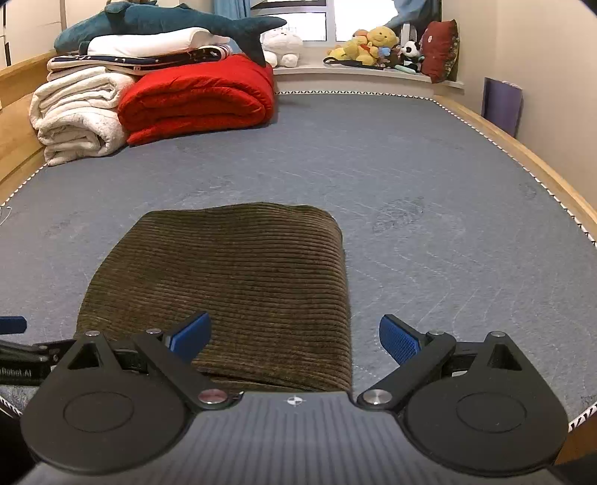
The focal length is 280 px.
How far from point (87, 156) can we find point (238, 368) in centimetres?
123.4

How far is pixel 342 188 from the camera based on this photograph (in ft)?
1.866

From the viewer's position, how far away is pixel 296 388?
0.222 m

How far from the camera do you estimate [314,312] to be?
29.0 centimetres

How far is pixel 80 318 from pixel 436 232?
1.850ft

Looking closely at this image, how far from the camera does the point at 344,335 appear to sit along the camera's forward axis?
271 mm

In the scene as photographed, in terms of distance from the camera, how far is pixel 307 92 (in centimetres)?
130.5

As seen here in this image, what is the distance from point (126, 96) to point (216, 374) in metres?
1.050

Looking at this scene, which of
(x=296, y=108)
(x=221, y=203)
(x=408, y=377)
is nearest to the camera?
(x=408, y=377)

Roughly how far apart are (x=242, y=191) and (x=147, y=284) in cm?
32.3

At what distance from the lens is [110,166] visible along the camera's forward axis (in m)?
0.798

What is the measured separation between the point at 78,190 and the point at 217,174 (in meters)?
0.510

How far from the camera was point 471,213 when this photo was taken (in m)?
0.488

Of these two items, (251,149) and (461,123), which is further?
(461,123)

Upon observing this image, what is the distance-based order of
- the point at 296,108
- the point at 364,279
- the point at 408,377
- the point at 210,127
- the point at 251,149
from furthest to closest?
the point at 296,108
the point at 210,127
the point at 251,149
the point at 364,279
the point at 408,377

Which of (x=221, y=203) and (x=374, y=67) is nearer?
(x=221, y=203)

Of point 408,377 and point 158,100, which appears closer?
point 408,377

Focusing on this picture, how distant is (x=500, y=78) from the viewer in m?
1.003

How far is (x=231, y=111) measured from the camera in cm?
85.8

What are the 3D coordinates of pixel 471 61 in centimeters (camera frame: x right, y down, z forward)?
(95.1, -102.6, 103.7)

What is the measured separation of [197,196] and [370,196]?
1.201ft

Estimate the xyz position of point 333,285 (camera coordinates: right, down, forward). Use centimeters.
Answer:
(4.1, 4.0, 31.1)

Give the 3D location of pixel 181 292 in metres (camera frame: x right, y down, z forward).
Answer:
(-0.135, 0.050, 0.307)
